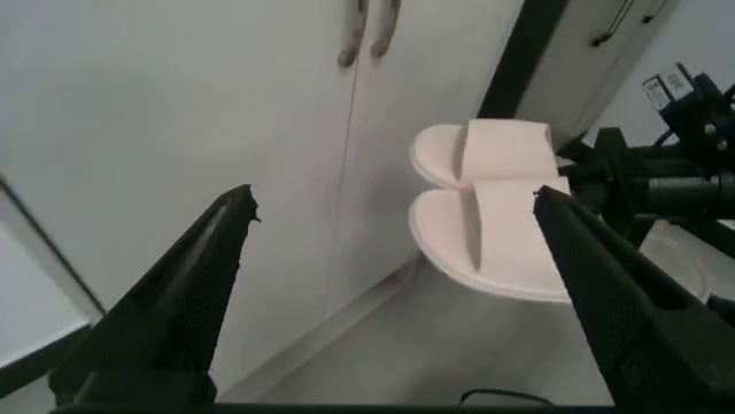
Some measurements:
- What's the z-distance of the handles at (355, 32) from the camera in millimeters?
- 241 millimeters.
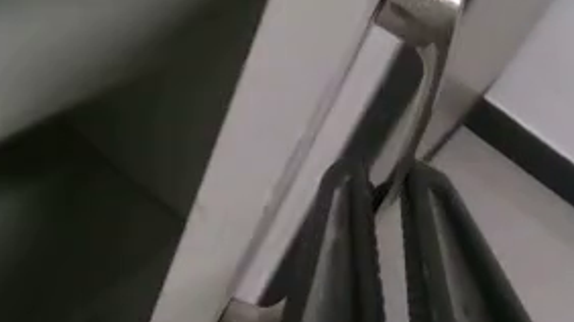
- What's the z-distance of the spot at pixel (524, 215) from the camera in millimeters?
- 1134 millimeters.
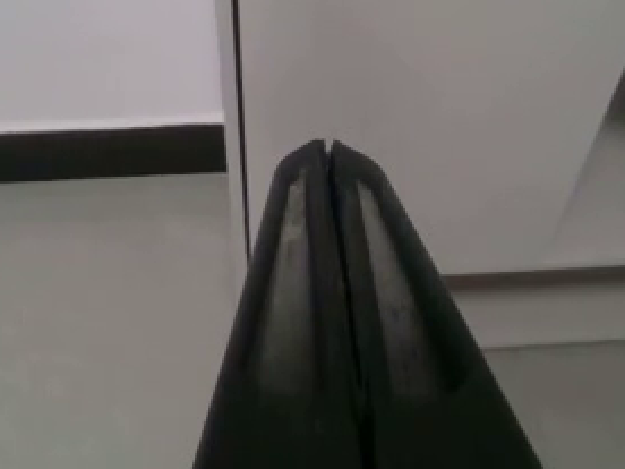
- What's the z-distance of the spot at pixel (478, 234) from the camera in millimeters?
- 496 millimeters.
